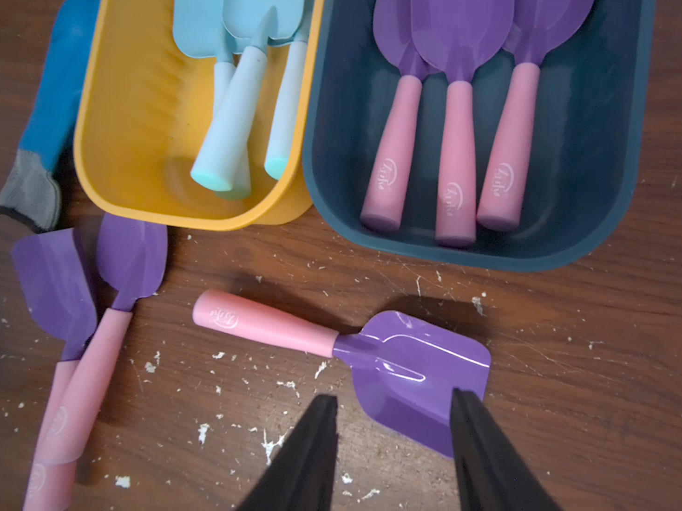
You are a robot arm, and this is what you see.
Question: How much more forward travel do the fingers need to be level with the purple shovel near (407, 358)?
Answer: 8.8 centimeters

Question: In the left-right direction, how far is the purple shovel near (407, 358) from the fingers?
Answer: Right 1.5 centimeters

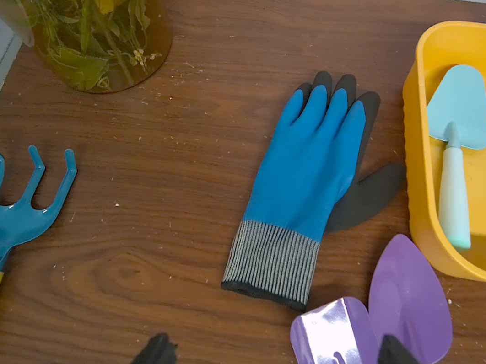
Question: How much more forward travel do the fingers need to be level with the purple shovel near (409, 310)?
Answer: 12.6 centimeters

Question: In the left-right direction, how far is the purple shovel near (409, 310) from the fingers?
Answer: Right 12.3 centimeters

